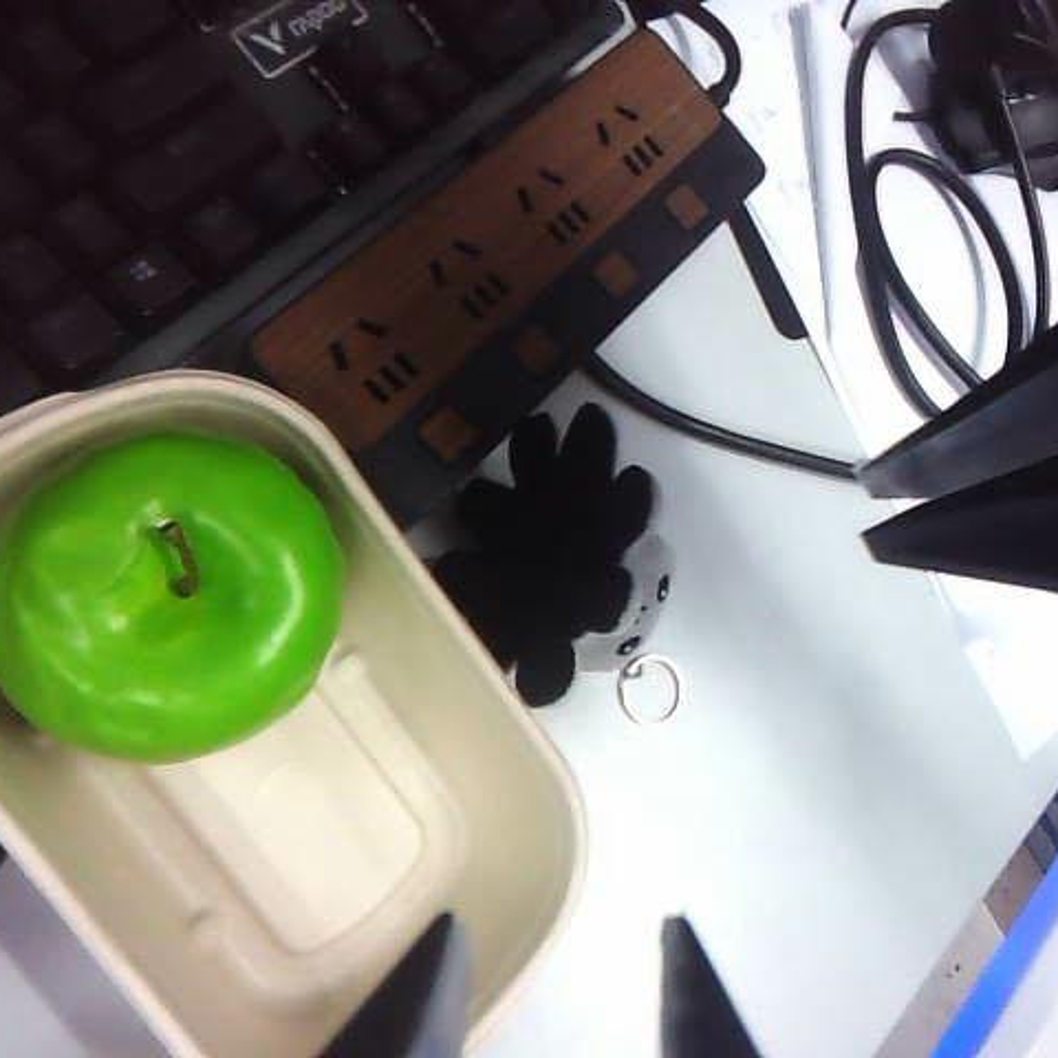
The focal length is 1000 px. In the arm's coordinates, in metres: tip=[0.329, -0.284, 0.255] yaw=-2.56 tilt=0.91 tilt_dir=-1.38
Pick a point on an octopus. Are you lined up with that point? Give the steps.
Octopus: pixel (640, 585)
Going straight down, the gripper lands at: (268, 875)
Error right in the image ~ 0.088 m
Error up in the image ~ 0.085 m
Image right, in the arm's axes = (cos(yaw), sin(yaw)) = (cos(-2.56), sin(-2.56)) = (-0.836, -0.549)
Image up, in the arm's axes = (-sin(yaw), cos(yaw)) = (0.549, -0.836)
Move = error right * image right + error up * image up = 0.088 * (-0.836, -0.549) + 0.085 * (0.549, -0.836) = (-0.027, -0.119) m
New position = tip + move = (0.329, -0.284) + (-0.027, -0.119) = (0.302, -0.403) m
Distance to move = sqrt((-0.027)**2 + (-0.119)**2) = 0.122 m
Lined up (within 0.02 m)? 0.122 >= 0.02, so no
